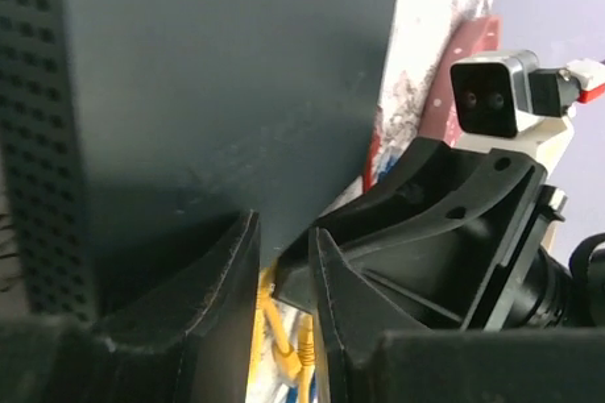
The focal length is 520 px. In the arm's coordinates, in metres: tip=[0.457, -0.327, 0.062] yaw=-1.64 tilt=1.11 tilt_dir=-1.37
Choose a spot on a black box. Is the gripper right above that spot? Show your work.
Black box: at (181, 86)
Where the gripper would land: (249, 220)
Error right in the picture: about -0.020 m
Error up in the picture: about 0.054 m
Picture right, in the arm's axes = (cos(yaw), sin(yaw)) = (cos(-1.64), sin(-1.64)) = (-0.069, -0.998)
Picture up, in the arm's axes = (-sin(yaw), cos(yaw)) = (0.998, -0.069)
Move = error right * picture right + error up * picture up = -0.020 * (-0.069, -0.998) + 0.054 * (0.998, -0.069) = (0.055, 0.016) m
Goal = tip + move = (0.457, -0.327) + (0.055, 0.016) = (0.512, -0.311) m
Length of the move = sqrt(0.055^2 + 0.016^2) = 0.057 m
Lined up (within 0.02 m)? 0.057 >= 0.02, so no
